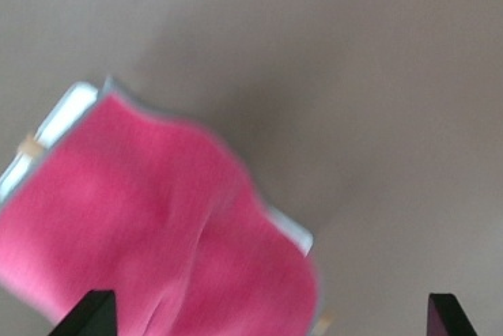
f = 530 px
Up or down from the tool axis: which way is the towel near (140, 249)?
It's down.
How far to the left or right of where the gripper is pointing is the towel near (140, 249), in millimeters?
That's 85 millimeters left.
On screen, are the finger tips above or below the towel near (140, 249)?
In the photo, the finger tips are below the towel near (140, 249).
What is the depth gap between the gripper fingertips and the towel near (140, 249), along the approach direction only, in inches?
Around 5.1 inches to go.
